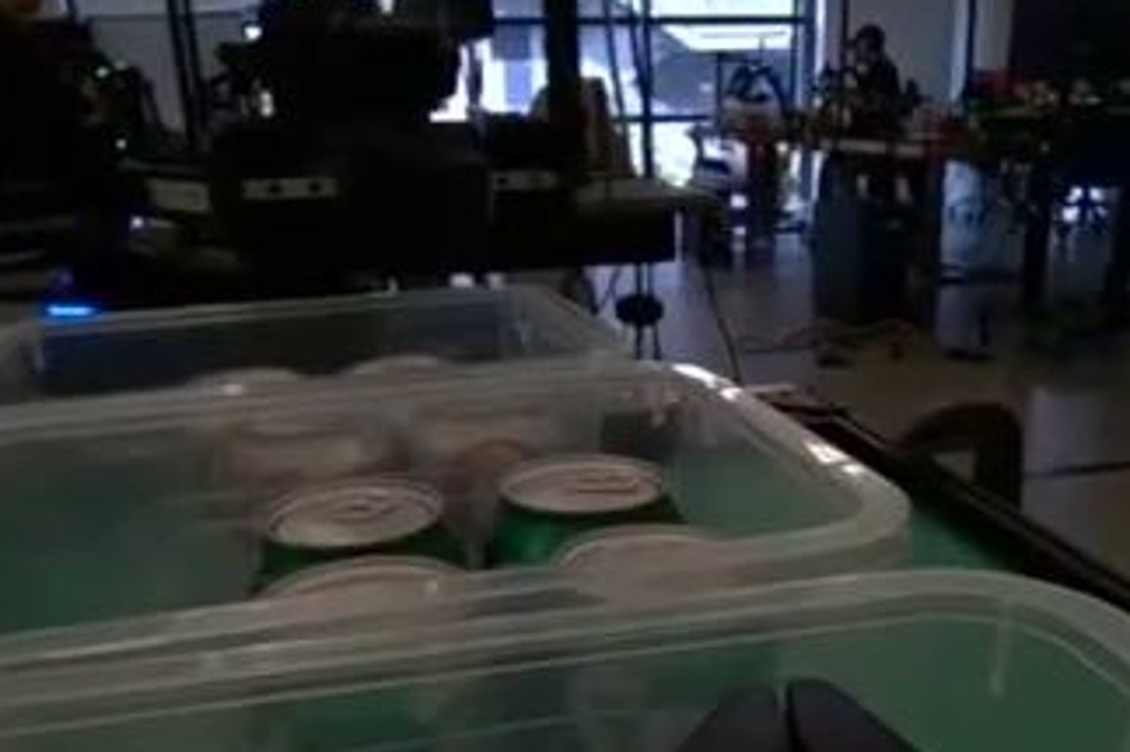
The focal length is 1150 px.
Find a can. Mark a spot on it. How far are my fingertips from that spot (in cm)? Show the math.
Where the fingertips would meet: at (752, 728), depth ≈ 10.9 cm
Can: at (575, 494), depth ≈ 34.5 cm
Ahead = object depth − fingertip depth = 34.5 − 10.9 = 23.6 cm
Right of the fingertips ≈ -3.0 cm
Down from the fingertips ≈ -3.0 cm
Straight-line distance = √(ahead² + right² + down²) = √(23.6² + (-3.0)² + (-3.0)²) = 24.0 cm
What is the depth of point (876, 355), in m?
4.714
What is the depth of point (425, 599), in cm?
24.6
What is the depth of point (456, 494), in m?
0.380
